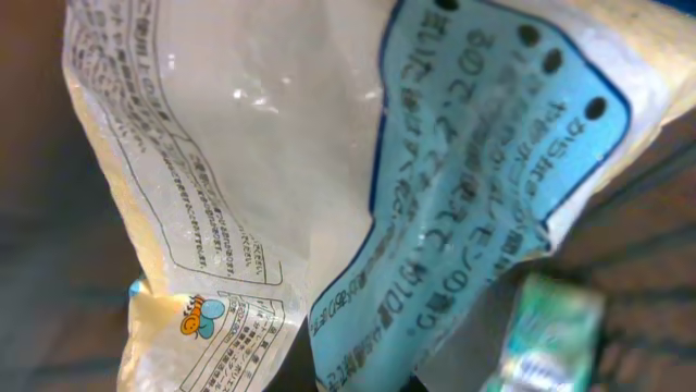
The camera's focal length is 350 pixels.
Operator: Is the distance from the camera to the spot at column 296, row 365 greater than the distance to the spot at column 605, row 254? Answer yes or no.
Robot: no
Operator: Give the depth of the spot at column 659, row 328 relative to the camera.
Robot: Estimated at 0.281 metres.
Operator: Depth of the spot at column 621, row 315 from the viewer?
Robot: 0.289 metres from the camera.
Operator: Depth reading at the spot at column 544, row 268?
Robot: Roughly 0.305 metres from the viewpoint.
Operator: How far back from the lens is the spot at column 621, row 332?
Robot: I'd say 0.285 metres.
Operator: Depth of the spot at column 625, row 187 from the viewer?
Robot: The spot at column 625, row 187 sits about 0.313 metres away.
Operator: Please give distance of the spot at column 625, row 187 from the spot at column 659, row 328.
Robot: My estimate is 0.118 metres.
